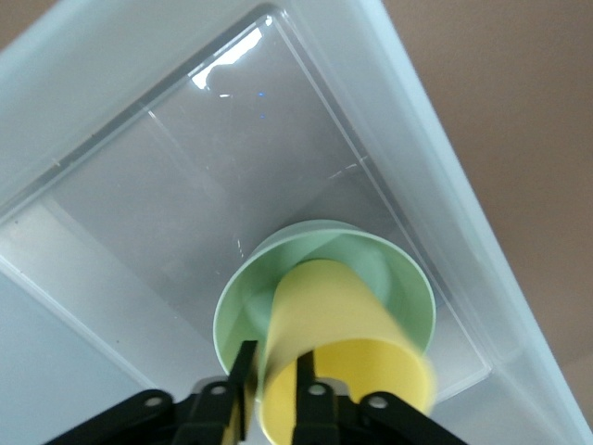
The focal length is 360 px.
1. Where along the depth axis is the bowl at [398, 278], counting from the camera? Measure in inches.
~8.4 inches
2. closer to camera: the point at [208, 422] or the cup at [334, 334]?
the point at [208, 422]
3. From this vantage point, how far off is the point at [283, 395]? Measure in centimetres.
~15.7 centimetres
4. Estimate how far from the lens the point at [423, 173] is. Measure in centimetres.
~15.7 centimetres
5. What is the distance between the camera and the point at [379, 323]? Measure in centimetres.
~15.3 centimetres
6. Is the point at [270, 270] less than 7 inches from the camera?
no
